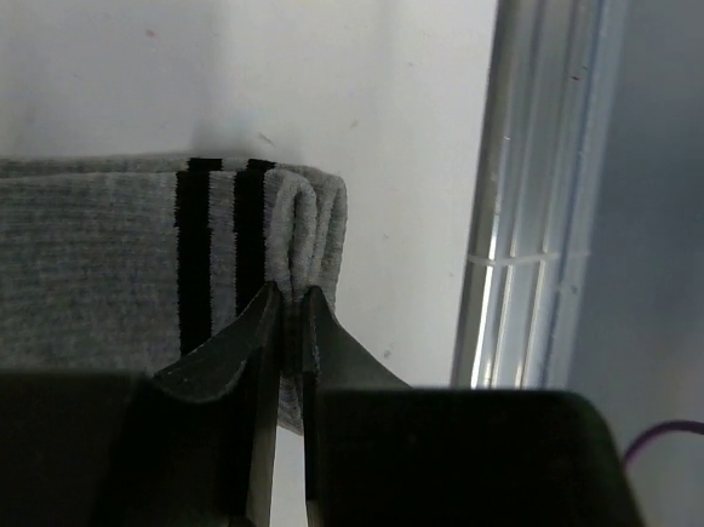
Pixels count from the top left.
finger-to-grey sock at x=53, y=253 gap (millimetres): 71
